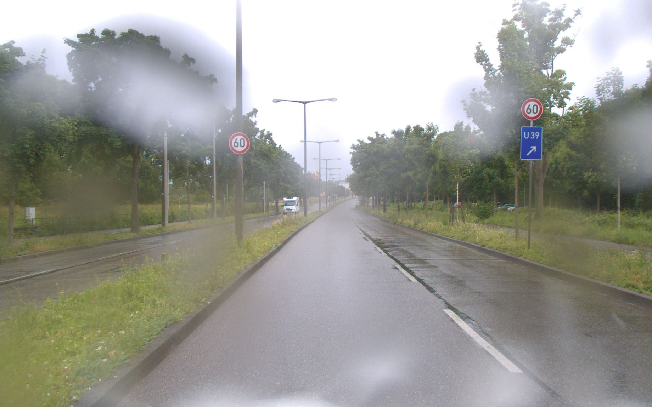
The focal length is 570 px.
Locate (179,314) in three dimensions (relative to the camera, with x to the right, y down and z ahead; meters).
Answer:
(-1.67, 1.20, 6.55)

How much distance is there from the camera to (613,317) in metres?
7.82

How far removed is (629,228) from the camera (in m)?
22.1

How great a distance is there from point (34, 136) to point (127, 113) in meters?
8.97

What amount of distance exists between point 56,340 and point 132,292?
2.27 meters

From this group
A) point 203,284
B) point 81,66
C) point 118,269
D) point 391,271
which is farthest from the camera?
point 81,66

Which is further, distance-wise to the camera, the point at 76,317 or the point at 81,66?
the point at 81,66

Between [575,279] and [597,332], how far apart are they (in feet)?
16.4

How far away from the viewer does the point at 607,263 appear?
40.2 feet

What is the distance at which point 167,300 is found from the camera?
267 inches

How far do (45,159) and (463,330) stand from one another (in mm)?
18333

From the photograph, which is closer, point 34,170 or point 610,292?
point 610,292

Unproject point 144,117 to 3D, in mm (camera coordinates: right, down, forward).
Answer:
(-9189, -4175, 29100)

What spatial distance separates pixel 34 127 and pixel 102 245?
7.01m

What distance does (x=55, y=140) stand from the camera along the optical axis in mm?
21436

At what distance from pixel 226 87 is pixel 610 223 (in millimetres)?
18810

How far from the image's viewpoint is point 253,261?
13.0 m

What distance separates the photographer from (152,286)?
8.52m

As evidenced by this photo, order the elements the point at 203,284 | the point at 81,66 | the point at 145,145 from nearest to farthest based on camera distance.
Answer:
1. the point at 203,284
2. the point at 81,66
3. the point at 145,145

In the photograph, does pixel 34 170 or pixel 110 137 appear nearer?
pixel 34 170

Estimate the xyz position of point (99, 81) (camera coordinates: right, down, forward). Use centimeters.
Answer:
(-1187, -607, 3004)

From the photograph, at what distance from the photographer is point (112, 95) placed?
2960 centimetres

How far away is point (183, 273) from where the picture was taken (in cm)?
1032
